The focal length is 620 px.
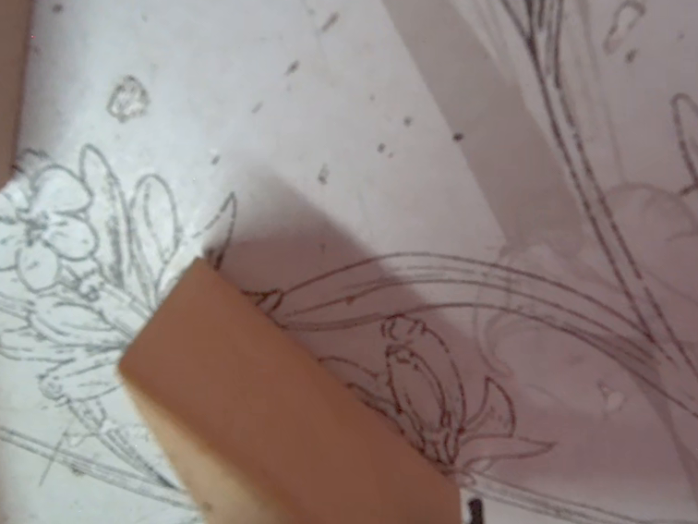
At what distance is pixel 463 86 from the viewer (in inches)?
3.36

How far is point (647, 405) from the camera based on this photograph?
0.10 m

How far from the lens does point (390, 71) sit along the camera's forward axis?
0.09m

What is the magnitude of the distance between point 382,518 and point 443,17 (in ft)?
0.21

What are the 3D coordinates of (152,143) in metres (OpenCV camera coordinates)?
(-0.029, -0.017, 0.093)

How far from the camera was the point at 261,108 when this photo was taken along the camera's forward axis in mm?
89

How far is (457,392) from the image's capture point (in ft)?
0.35

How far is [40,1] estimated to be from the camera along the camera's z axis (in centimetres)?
8.6

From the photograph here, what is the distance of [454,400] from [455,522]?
18 mm

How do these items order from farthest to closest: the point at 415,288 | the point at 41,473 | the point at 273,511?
the point at 41,473 > the point at 415,288 > the point at 273,511

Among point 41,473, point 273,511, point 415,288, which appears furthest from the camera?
point 41,473

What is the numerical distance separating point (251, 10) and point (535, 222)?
5.0 centimetres

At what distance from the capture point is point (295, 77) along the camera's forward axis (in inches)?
3.43

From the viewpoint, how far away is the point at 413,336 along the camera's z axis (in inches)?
4.03

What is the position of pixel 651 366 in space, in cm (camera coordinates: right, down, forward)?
(4.8, 1.5, 10.0)

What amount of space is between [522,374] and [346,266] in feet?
0.11

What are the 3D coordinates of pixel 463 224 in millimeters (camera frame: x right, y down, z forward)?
(17, -6, 94)

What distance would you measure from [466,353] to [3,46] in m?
0.08

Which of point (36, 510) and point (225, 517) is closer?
point (225, 517)

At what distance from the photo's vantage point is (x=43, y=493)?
0.12 meters

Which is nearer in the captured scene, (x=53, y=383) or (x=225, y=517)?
(x=225, y=517)

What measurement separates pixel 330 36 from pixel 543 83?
30 mm
